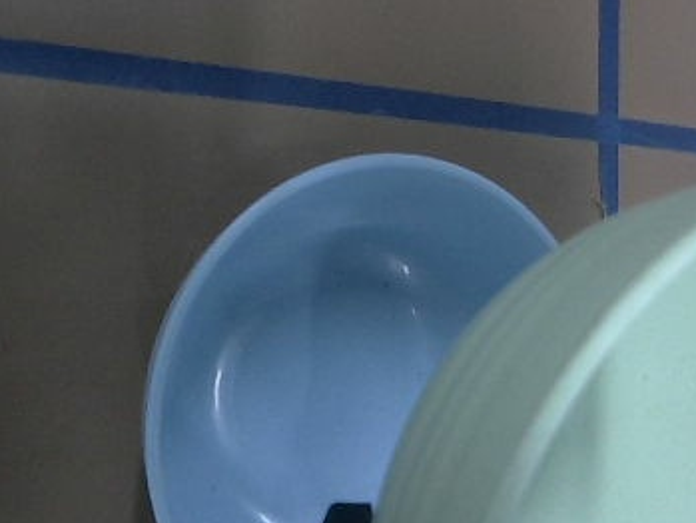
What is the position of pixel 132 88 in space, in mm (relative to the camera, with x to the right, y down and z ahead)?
(-63, -50, 264)

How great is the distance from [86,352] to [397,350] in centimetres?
9.5

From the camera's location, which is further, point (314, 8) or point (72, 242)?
point (314, 8)

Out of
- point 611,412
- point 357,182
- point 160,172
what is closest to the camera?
point 611,412

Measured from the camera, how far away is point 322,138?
0.957 ft

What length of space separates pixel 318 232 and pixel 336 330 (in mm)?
35

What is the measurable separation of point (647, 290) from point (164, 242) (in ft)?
0.607

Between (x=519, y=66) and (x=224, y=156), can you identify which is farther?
(x=519, y=66)

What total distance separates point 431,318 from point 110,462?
0.106m

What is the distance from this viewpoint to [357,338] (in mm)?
287

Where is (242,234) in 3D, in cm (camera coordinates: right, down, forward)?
(-2.6, -0.7, 22.6)

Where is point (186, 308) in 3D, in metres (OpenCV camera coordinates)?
(-0.038, 0.011, 0.217)

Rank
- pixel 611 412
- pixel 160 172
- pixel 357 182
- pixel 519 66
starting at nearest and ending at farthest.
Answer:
pixel 611 412
pixel 357 182
pixel 160 172
pixel 519 66

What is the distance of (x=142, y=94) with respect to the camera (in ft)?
0.871

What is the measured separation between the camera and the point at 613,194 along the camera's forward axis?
13.59 inches

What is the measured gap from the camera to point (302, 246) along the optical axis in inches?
10.45

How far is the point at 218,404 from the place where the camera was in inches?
10.40

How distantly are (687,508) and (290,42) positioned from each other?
0.596ft

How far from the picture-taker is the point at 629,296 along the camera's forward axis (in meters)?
0.104

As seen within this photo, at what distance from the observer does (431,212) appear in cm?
26.8

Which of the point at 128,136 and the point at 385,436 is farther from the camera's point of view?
the point at 385,436

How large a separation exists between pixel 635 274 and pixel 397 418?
192mm

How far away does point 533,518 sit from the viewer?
0.156m
